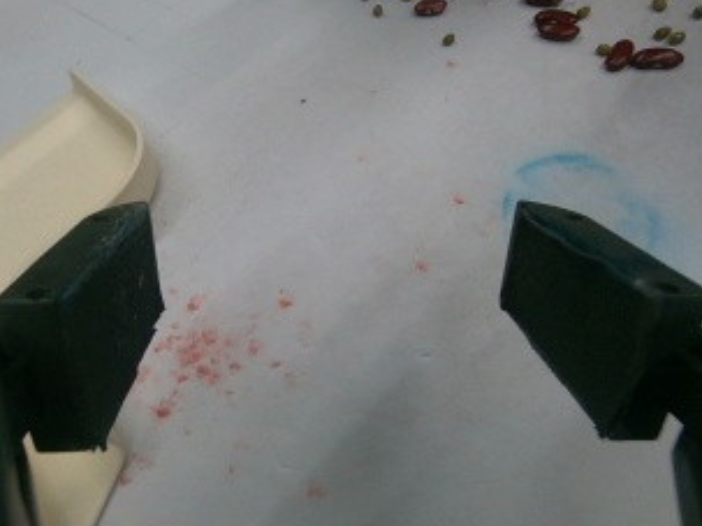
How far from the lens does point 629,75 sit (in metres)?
0.198

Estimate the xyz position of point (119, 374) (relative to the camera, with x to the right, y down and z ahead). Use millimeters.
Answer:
(-40, 19, 84)

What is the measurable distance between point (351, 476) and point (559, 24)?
193 mm

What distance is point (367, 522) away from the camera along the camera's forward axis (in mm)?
129

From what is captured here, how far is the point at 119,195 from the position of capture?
0.578ft

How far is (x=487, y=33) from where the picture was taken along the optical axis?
0.729ft

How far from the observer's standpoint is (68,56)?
26.4cm

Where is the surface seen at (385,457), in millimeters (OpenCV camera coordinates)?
(9, 53, 136)

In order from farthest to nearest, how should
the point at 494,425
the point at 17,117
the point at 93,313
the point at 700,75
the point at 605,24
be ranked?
the point at 17,117, the point at 605,24, the point at 700,75, the point at 494,425, the point at 93,313

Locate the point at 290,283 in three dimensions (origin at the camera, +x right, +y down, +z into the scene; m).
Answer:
(-0.021, 0.007, 0.169)

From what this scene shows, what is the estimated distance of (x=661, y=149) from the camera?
178 mm

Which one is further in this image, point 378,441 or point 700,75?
point 700,75

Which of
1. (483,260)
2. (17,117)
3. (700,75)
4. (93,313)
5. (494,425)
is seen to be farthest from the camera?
(17,117)

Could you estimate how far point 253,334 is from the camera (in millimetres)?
160

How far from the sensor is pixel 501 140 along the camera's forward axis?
0.190 metres

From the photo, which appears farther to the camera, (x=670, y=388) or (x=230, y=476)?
(x=230, y=476)

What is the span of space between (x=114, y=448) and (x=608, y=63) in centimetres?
22.0

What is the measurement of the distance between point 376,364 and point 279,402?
0.101 feet

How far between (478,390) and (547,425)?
19mm

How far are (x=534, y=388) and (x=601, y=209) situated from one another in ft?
0.214

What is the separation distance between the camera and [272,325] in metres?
0.161

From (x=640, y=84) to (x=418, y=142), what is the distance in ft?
0.273

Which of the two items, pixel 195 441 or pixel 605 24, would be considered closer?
pixel 195 441
